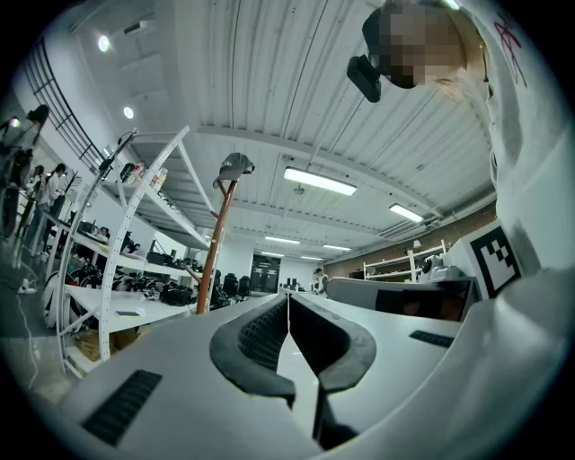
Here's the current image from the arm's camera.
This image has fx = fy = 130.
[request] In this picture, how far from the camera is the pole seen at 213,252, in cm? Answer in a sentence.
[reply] The z-distance from the camera to the pole seen at 213,252 is 48.0 cm.
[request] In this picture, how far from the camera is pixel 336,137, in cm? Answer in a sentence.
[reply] The z-distance from the camera to pixel 336,137 is 157.3 cm.
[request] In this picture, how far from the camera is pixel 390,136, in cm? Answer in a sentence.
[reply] The z-distance from the camera to pixel 390,136 is 136.1 cm.
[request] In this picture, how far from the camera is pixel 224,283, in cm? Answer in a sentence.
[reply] The z-distance from the camera to pixel 224,283 is 517.8 cm.
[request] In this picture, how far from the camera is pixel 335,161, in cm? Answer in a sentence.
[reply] The z-distance from the camera to pixel 335,161 is 176.6 cm.
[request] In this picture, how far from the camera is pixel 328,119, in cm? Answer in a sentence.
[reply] The z-distance from the camera to pixel 328,119 is 136.4 cm.
